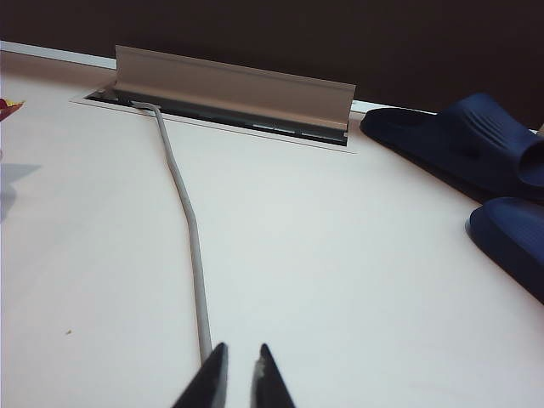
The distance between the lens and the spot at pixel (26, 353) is 22.7 centimetres.
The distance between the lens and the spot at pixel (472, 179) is 43.5 centimetres.
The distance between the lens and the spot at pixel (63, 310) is 25.5 centimetres.
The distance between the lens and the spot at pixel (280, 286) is 29.3 centimetres.
